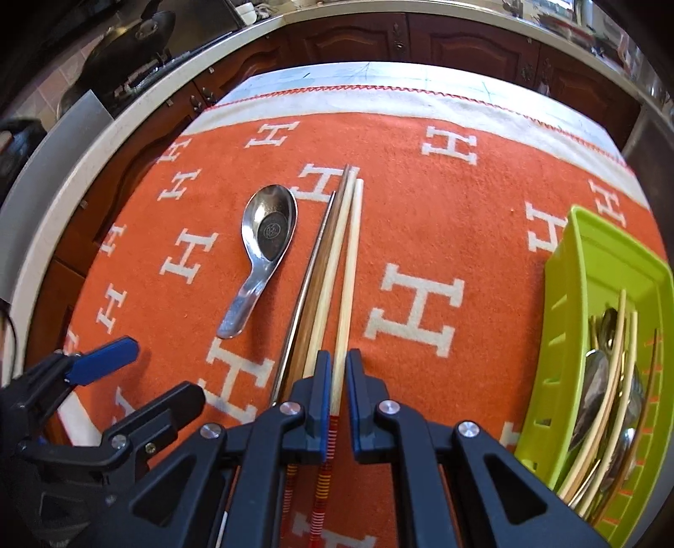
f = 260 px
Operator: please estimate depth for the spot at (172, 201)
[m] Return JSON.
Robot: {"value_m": 0.215}
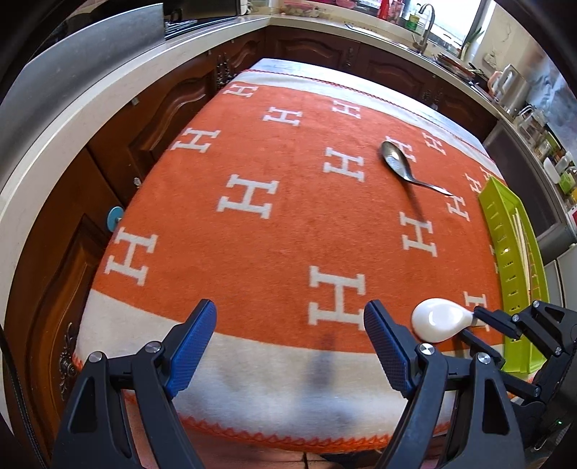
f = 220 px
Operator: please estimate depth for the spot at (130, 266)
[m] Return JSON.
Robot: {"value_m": 0.147}
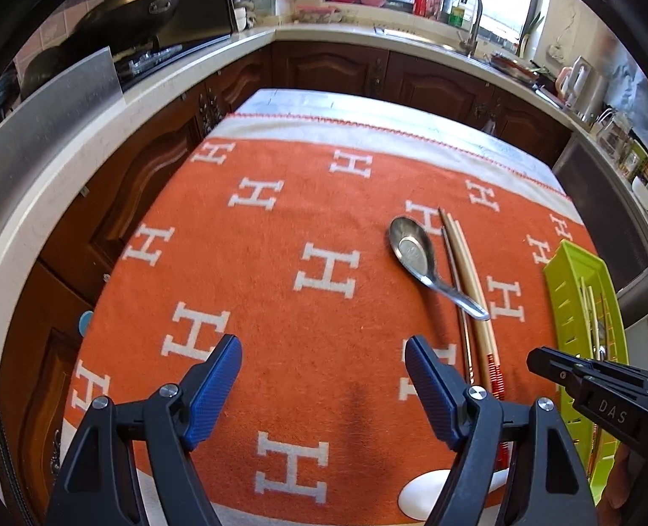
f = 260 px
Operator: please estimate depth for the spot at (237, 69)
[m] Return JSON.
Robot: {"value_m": 0.458}
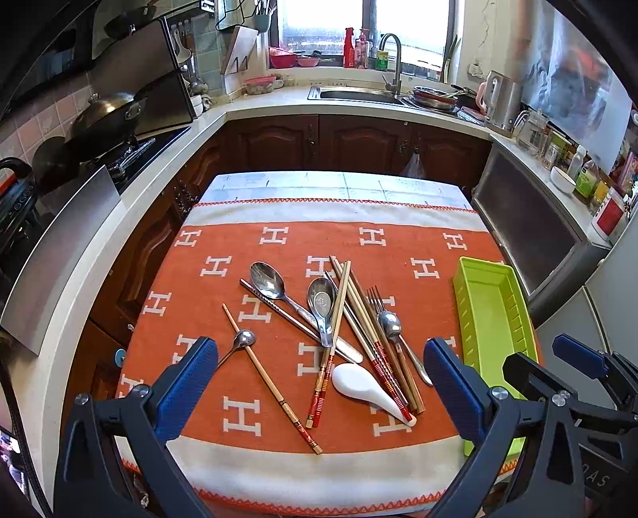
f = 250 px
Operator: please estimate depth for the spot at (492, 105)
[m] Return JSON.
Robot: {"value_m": 0.683}
